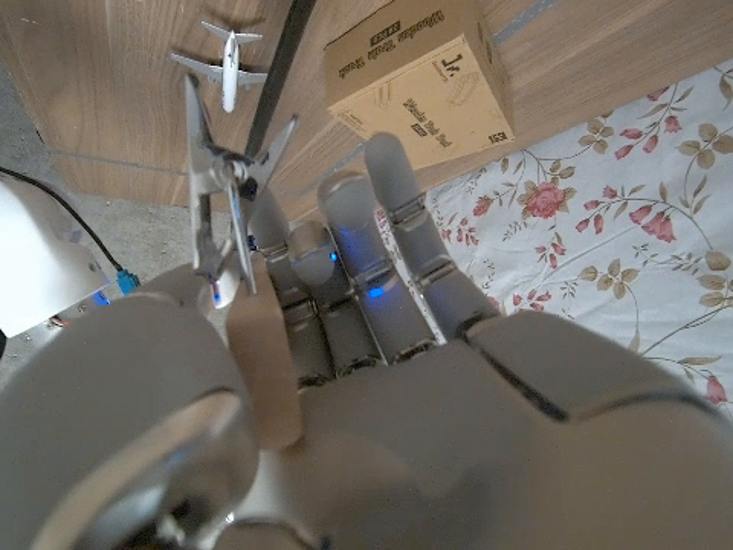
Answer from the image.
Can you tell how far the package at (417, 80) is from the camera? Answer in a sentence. From the lens, the package at (417, 80) is about 33.0 cm away.
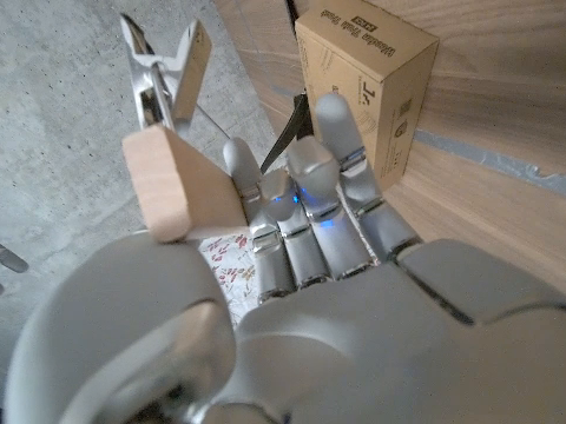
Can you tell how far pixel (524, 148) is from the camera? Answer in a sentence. From the lens, pixel (524, 148) is about 22.7 cm away.
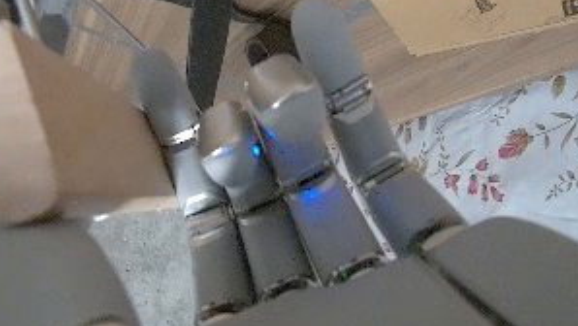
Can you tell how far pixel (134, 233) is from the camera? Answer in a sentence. From the lens, pixel (134, 233) is about 81.6 cm away.
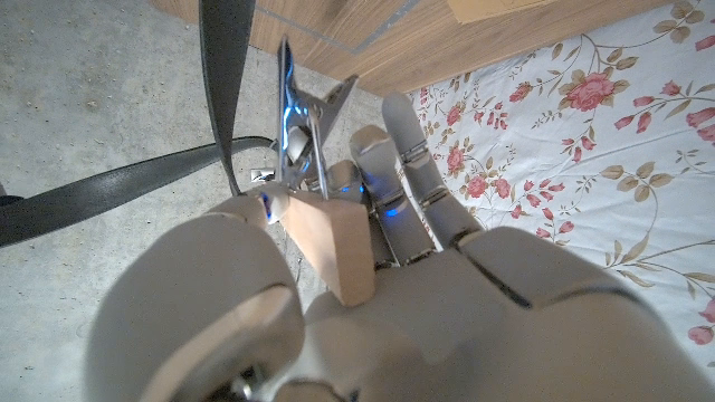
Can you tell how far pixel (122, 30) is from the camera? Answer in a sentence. From the lens, pixel (122, 30) is about 62.7 cm away.
